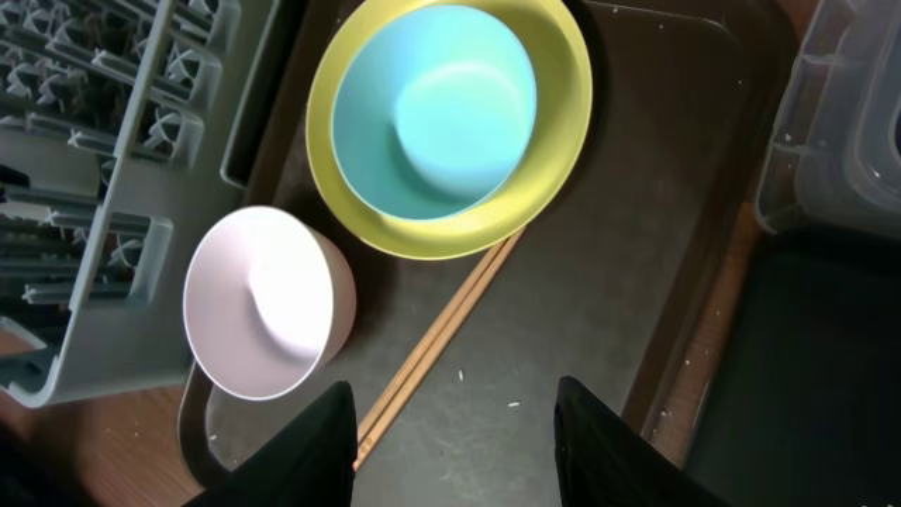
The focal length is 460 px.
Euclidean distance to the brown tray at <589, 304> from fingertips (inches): 7.2
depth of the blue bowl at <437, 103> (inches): 11.6
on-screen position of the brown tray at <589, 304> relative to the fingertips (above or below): above
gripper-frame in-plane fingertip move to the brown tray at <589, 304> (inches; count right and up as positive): (+3.1, -2.5)
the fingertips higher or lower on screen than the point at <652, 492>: higher
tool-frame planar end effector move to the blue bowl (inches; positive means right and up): (-0.3, +1.4)
